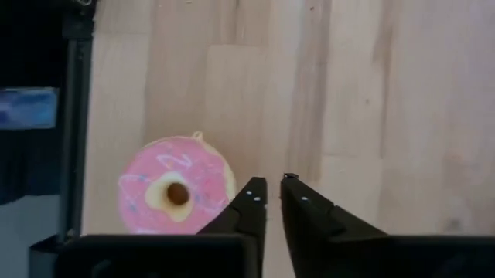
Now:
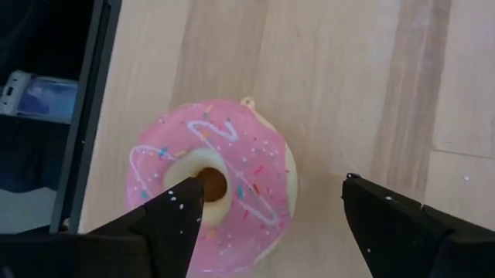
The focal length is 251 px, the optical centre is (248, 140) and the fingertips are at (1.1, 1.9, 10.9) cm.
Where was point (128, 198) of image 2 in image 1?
[121, 211]
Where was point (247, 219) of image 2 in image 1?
[204, 214]
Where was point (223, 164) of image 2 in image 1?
[184, 181]
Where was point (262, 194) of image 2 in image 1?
[211, 197]
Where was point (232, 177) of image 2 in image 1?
[191, 189]
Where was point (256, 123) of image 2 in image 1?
[203, 152]
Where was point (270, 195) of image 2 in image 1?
[216, 198]
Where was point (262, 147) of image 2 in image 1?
[208, 168]
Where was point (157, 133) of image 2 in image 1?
[137, 164]
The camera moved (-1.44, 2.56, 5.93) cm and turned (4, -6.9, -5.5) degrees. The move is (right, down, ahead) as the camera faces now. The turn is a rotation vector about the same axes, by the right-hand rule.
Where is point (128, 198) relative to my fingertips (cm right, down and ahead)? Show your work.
Same point in image 1: (121, 211)
Lens distortion: small
Corrected for the turn = (121, 211) rotated by (-4, 6.9, 5.5) degrees = (148, 215)
Disparity in x = 148 - 128 = 20 px
Pixels from centre = 148 - 248 = -100 px
Depth = (focal length * move right - pixels from centre * move ahead) / disparity = (251 * (-1.44) - (-100) * 5.93) / 20 = (-361.44 - (-593)) / 20 = 231.56 / 20 = 11.6 cm
Right of the camera = (x - centre x) * depth / focal length = (128 - 248) * 11.6 / 251 = -5.5 cm
Down from the camera = (y - centre y) * depth / focal length = (198 - 140) * 11.6 / 251 = 2.7 cm
Offset = (right, down, depth) - fingertips = (-5.5, 2.7, 11.6) - (1.1, 1.9, 10.9) = (-6.6, 0.8, 0.7) cm
Between the fingers? no
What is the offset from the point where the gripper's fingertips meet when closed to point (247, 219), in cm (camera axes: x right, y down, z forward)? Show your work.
Same point in image 1: (204, 214)
Lens distortion: small
Corrected for the turn = (204, 214) rotated by (-4, 6.9, 5.5) degrees = (226, 229)
Disparity in x = 226 - 247 = -21 px
Pixels from centre = 226 - 248 = -22 px
Depth = (focal length * move right - pixels from centre * move ahead) / disparity = (251 * (-1.44) - (-22) * 5.93) / (-21) = (-361.44 - (-130.46)) / (-21) = -230.98 / (-21) = 11.0 cm
Right of the camera = (x - centre x) * depth / focal length = (247 - 248) * 11.0 / 251 = 0.0 cm
Down from the camera = (y - centre y) * depth / focal length = (219 - 140) * 11.0 / 251 = 3.5 cm
Offset = (right, down, depth) - fingertips = (0.0, 3.5, 11.0) - (1.1, 1.9, 10.9) = (-1.1, 1.6, 0.1) cm
Between the fingers? maybe
